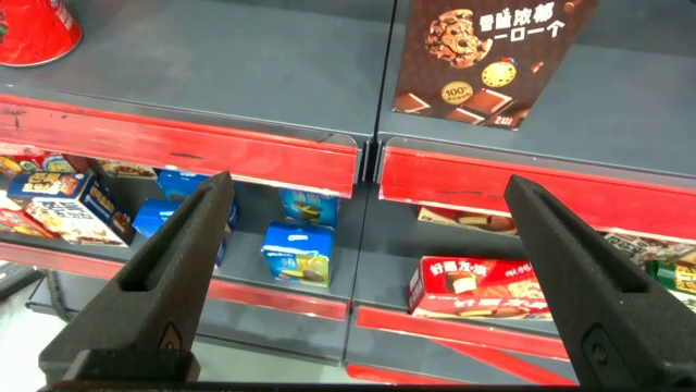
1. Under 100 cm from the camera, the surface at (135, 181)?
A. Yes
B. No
A. Yes
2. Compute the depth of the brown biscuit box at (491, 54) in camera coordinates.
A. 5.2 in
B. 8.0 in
B. 8.0 in
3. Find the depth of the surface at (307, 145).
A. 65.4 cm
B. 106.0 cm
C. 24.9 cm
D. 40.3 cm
C. 24.9 cm
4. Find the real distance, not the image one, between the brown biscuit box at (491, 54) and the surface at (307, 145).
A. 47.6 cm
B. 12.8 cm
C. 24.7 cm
B. 12.8 cm
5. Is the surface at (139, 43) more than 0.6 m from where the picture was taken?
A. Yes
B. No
B. No
